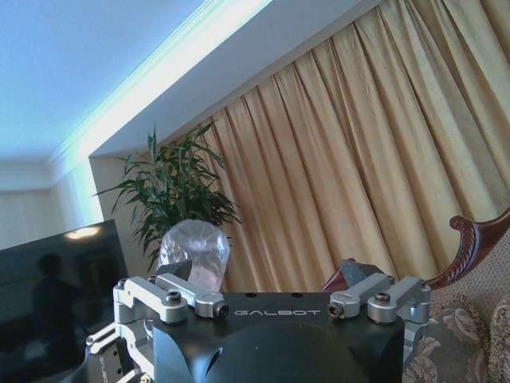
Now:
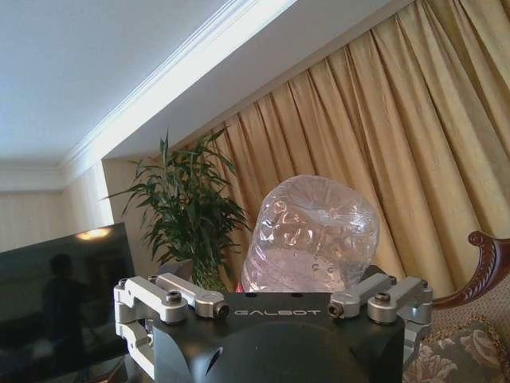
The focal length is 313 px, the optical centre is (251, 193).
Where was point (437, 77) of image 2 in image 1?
[419, 68]
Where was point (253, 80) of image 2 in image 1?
[239, 74]
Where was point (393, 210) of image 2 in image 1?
[379, 199]
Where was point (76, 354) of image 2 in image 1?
[71, 352]
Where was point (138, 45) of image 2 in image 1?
[122, 40]
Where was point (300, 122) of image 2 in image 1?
[287, 115]
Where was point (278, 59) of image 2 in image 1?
[263, 52]
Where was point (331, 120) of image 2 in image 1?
[317, 113]
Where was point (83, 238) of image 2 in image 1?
[72, 237]
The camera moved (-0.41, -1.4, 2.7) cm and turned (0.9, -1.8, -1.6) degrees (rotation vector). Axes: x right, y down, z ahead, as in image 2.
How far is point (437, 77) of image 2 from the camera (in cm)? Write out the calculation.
Same point in image 1: (419, 68)
Lens distortion: small
With the camera's turn undone = (419, 68) rotated by (-0.9, 1.8, 1.6) degrees = (434, 76)
Disparity in x = 434 - 437 = -3 px, too small to triangulate
Depth ≈ 185.6 cm
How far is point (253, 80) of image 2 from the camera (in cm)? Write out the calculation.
Same point in image 1: (239, 74)
Lens distortion: small
With the camera's turn undone = (239, 74) rotated by (-0.9, 1.8, 1.6) degrees = (252, 80)
Disparity in x = 252 - 253 = -1 px, too small to triangulate
Depth ≈ 220.1 cm
